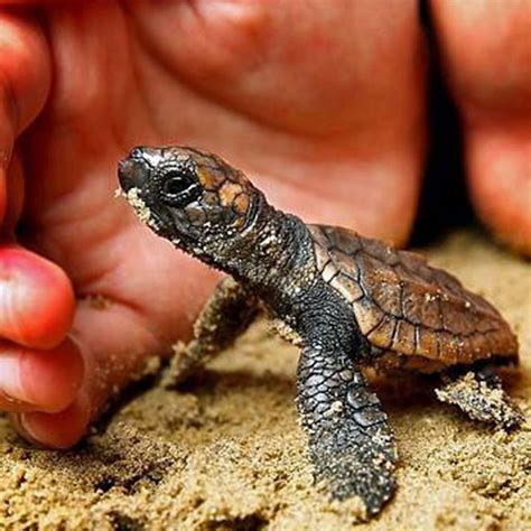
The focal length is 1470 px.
(1) Tell me the distance between the camera and the baby sea turtle. Measure in inches.
Solution: 7.6
